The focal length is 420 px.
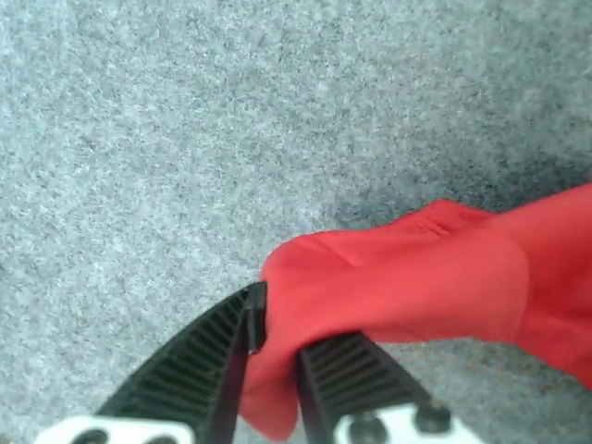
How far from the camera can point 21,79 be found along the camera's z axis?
0.661 ft

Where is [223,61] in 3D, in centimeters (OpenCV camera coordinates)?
(-3.3, -7.5, 19.3)

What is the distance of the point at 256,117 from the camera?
19.6 centimetres

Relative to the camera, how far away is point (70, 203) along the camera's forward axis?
208 mm

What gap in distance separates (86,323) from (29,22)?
14.9 centimetres

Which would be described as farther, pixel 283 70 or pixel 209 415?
pixel 283 70

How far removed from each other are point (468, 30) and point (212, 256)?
0.156 meters

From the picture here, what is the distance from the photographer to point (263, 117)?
0.196m

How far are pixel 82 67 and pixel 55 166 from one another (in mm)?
50

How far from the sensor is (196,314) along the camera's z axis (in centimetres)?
21.1

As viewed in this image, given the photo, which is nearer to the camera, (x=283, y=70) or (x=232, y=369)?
(x=232, y=369)

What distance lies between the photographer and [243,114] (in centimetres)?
19.6

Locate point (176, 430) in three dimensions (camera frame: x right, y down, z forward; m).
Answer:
(-0.021, 0.037, 0.075)

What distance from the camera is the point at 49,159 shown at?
20.6cm

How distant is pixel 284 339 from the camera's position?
11.1 centimetres

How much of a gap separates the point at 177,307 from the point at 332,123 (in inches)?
4.68

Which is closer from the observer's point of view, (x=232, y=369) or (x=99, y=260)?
(x=232, y=369)

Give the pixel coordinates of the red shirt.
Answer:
(416, 278)
